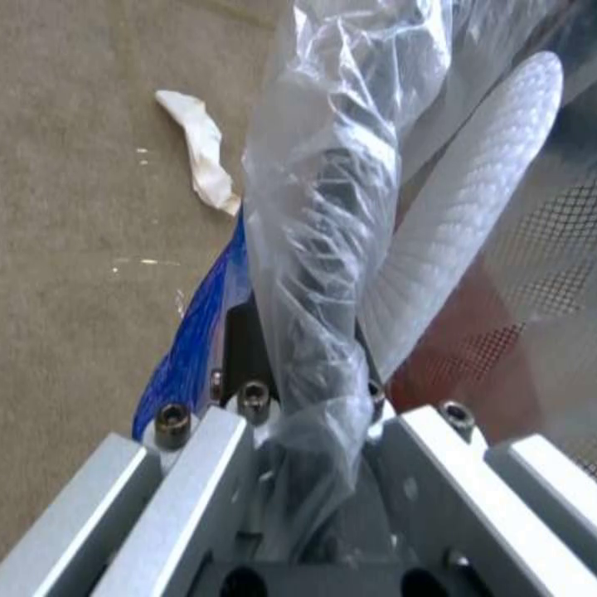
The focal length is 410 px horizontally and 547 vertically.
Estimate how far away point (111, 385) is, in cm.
48.2
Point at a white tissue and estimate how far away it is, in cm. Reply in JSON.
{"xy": [201, 149], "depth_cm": 68.6}
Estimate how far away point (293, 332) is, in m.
0.102
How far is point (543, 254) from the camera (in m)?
0.191
